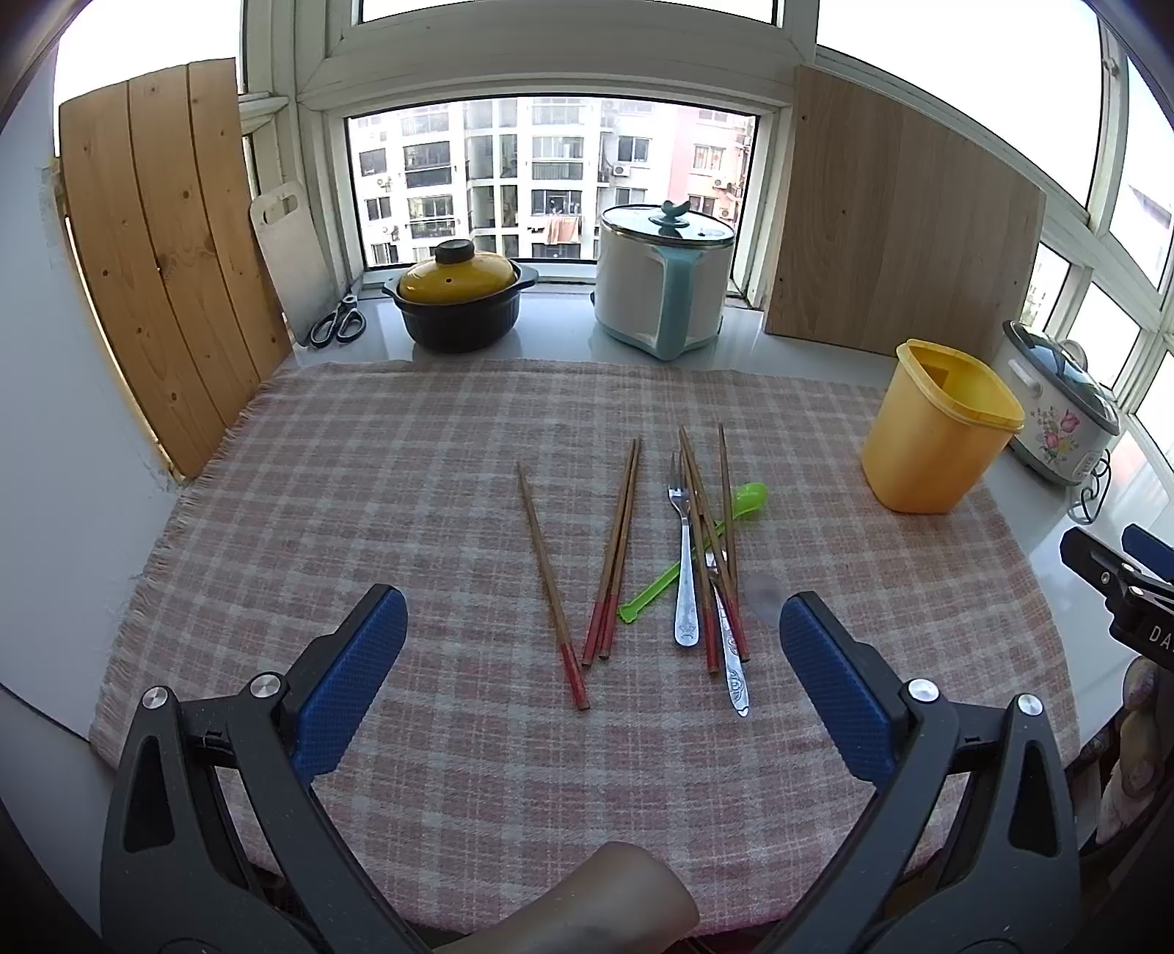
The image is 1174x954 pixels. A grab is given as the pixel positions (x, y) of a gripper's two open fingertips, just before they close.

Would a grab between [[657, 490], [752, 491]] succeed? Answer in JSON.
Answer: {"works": false, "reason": "finger_hits_object"}

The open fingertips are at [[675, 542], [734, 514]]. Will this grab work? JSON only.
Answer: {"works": false, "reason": "finger_hits_object"}

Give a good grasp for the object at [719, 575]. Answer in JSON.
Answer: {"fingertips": [[666, 549], [745, 558]]}

